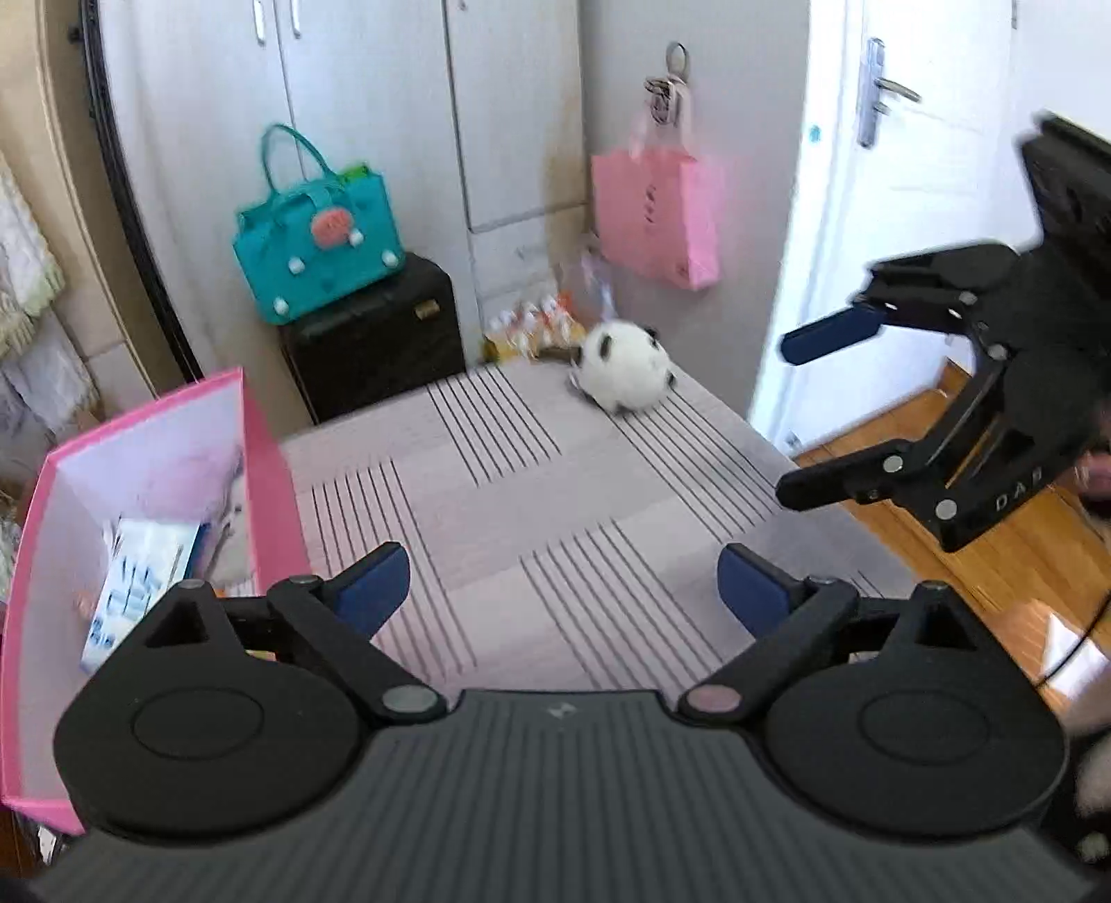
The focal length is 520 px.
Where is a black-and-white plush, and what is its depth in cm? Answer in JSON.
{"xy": [623, 368], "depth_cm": 39.4}
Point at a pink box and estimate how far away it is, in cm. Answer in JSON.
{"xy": [164, 459], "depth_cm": 31.3}
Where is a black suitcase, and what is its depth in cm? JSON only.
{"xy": [387, 340], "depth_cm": 91.5}
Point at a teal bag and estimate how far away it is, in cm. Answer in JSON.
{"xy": [318, 239], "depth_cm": 75.8}
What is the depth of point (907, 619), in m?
0.073
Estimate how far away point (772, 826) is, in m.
0.036
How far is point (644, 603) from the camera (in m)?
0.300
